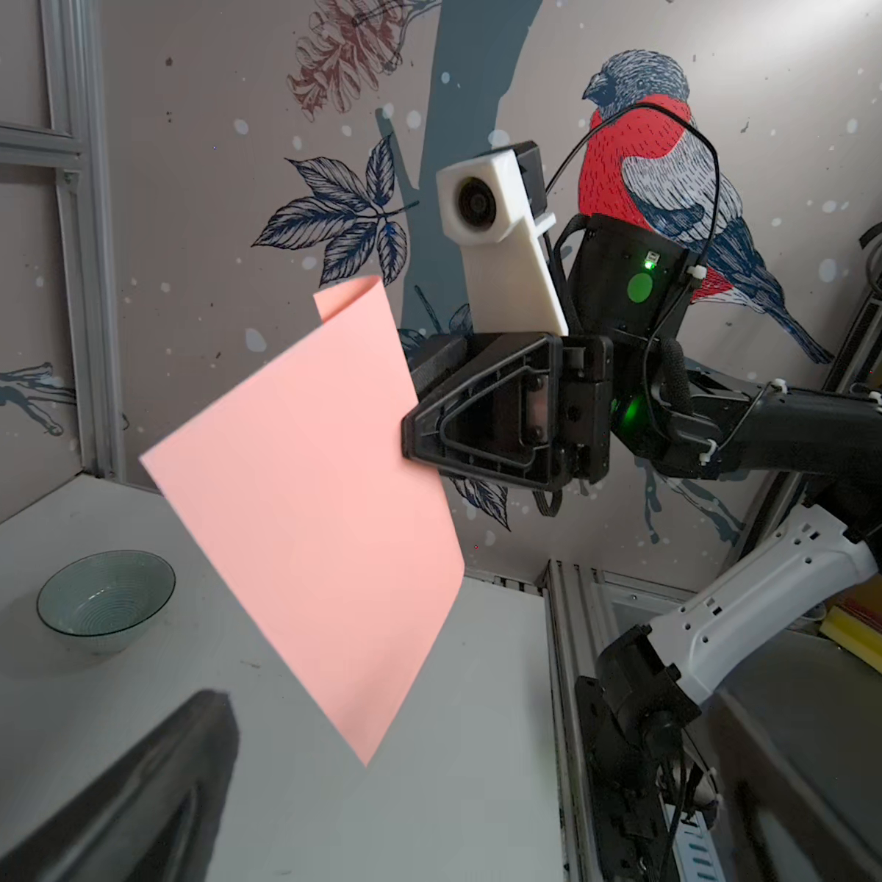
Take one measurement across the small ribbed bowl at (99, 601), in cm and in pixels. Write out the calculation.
Actual size ≈ 9.9 cm
Opposite edges: (70, 564), (146, 626)
Size in pixels = √((146 − 70)² + (626 − 564)²) = 98 px
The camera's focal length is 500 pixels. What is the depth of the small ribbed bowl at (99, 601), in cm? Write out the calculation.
Distance = focal length × actual size / size in pixels = 500 × 9.9 / 98 = 50.5 cm
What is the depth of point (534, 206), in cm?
22.2
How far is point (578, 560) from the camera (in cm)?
82.2
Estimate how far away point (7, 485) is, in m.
0.658
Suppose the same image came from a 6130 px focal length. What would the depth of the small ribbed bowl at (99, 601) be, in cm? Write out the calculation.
Distance = focal length × actual size / size in pixels = 6130 × 9.9 / 98 = 619.3 cm
